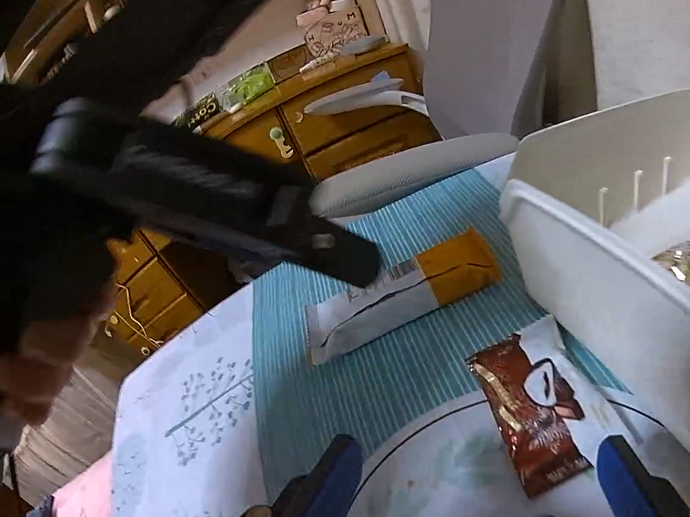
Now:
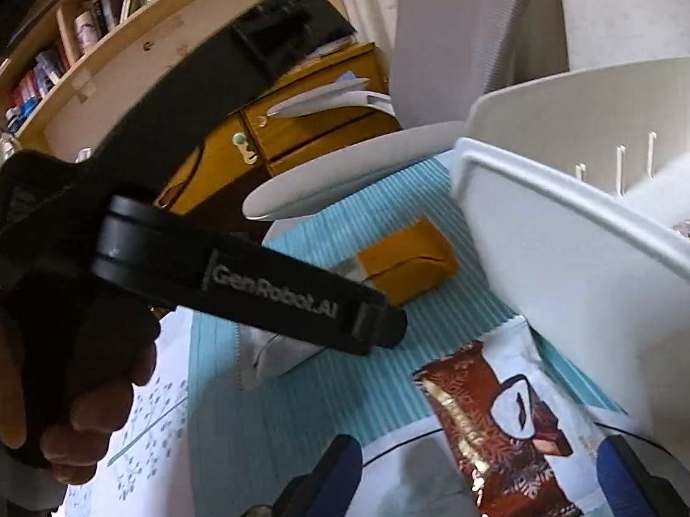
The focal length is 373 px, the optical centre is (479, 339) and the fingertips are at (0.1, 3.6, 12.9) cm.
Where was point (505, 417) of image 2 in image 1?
[534, 390]
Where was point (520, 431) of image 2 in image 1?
[545, 400]
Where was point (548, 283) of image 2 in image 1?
[573, 291]
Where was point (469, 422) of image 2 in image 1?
[507, 393]
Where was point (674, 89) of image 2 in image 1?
[689, 116]
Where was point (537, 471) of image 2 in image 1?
[557, 430]
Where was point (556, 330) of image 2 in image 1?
[579, 329]
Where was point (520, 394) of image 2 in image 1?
[546, 373]
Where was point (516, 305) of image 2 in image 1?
[548, 306]
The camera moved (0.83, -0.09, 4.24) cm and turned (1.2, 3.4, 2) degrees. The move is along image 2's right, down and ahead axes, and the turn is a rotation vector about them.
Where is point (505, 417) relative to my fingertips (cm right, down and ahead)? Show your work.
In image 1: (534, 390)
Lens distortion: small
Corrected for the turn = (534, 390) rotated by (-1.2, -3.4, -2) degrees = (514, 396)
Shift in y = 396 − 417 = -21 px
Pixels from centre = 396 − 339 = 57 px
Depth = (focal length × move down − pixels from centre × move ahead) / shift = (373 × (-0.09) − 57 × 4.24) / (-21) = (-33.57 − 241.68) / (-21) = -275.25 / (-21) = 13.1 cm
Right of the camera = (x − centre x) × depth / focal length = (505 − 479) × 13.1 / 373 = 0.9 cm
Down from the camera = (y − centre y) × depth / focal length = (417 − 339) × 13.1 / 373 = 2.7 cm
Offset = (right, down, depth) − fingertips = (0.9, 2.7, 13.1) − (0.1, 3.6, 12.9) = (0.8, -0.9, 0.2) cm
Would closing now pinch that exact spot? yes
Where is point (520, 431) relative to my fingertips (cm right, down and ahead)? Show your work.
In image 1: (545, 400)
Lens distortion: small
Corrected for the turn = (545, 400) rotated by (-1.2, -3.4, -2) degrees = (525, 406)
Shift in y = 406 − 431 = -25 px
Pixels from centre = 406 − 339 = 67 px
Depth = (focal length × move down − pixels from centre × move ahead) / shift = (373 × (-0.09) − 67 × 4.24) / (-25) = (-33.57 − 284.08) / (-25) = -317.65 / (-25) = 12.7 cm
Right of the camera = (x − centre x) × depth / focal length = (520 − 479) × 12.7 / 373 = 1.4 cm
Down from the camera = (y − centre y) × depth / focal length = (431 − 339) × 12.7 / 373 = 3.1 cm
Offset = (right, down, depth) − fingertips = (1.4, 3.1, 12.7) − (0.1, 3.6, 12.9) = (1.3, -0.5, -0.2) cm
Would closing now pinch that exact spot? yes
